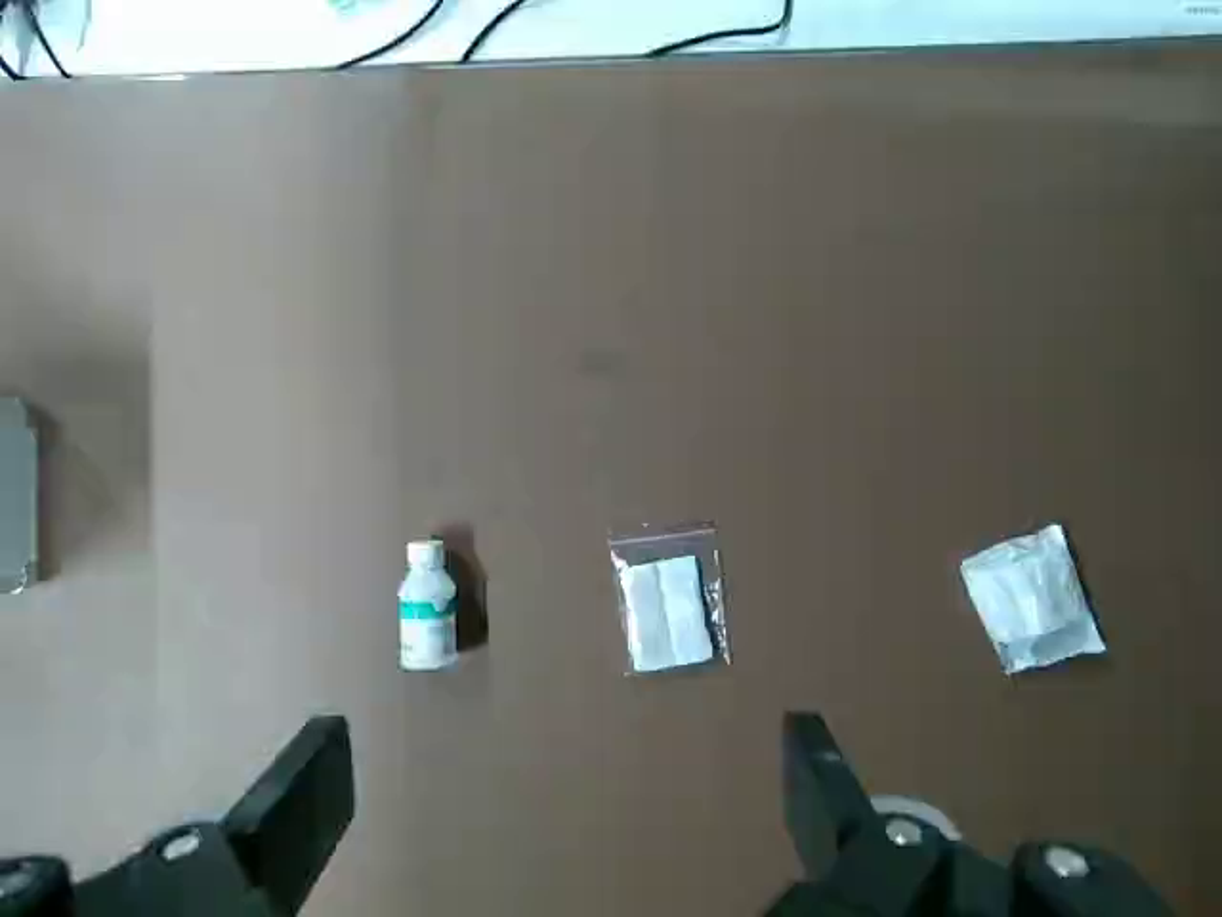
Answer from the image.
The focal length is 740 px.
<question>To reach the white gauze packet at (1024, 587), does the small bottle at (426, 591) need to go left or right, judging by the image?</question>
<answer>right</answer>
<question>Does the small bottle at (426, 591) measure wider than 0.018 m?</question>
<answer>Yes.</answer>
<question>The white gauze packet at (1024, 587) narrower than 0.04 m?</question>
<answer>No.</answer>
